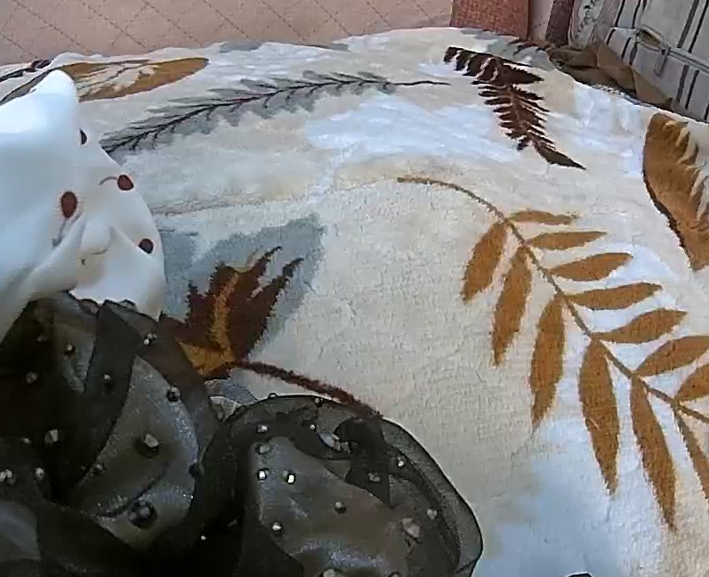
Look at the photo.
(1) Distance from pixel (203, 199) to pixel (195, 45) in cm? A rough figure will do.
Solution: Approx. 33cm
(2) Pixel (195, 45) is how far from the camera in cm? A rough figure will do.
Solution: Approx. 45cm
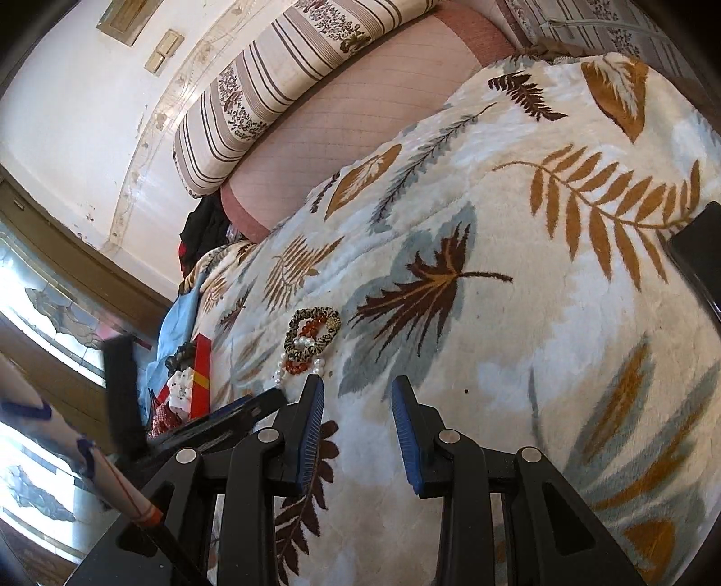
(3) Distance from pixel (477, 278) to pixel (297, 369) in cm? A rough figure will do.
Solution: Approx. 18cm
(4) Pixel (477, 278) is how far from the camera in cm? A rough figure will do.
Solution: Approx. 17cm
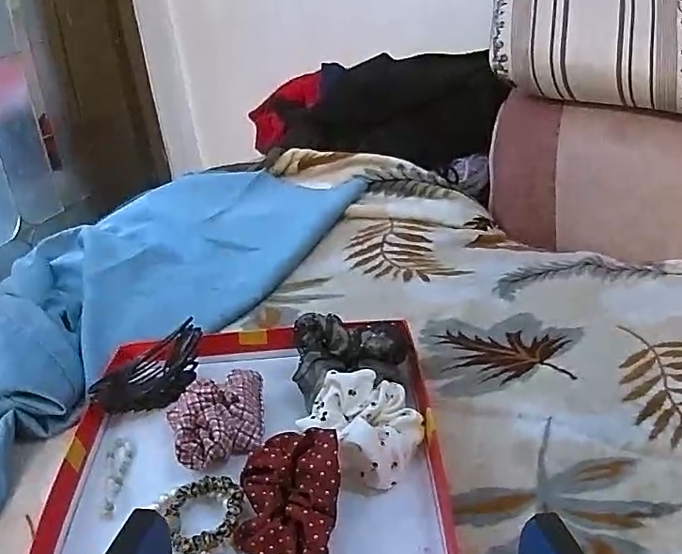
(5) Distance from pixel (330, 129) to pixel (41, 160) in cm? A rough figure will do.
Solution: Approx. 63cm
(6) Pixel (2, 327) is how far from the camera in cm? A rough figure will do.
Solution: Approx. 51cm
